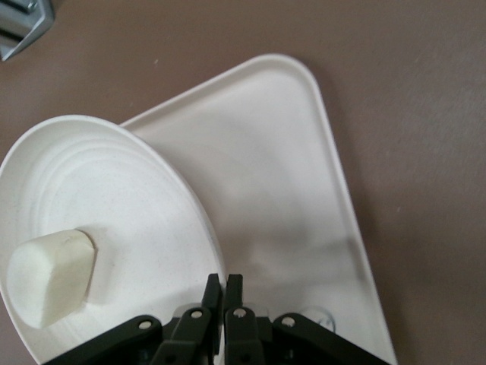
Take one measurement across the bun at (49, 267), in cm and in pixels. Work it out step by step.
True size ≈ 6.1 cm
Opposite edges: (41, 236), (63, 317)
Size in the image = √((63 - 41)² + (317 - 236)²) = 84 px
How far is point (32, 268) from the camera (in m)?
0.192
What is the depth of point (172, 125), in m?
0.217
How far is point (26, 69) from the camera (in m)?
0.306
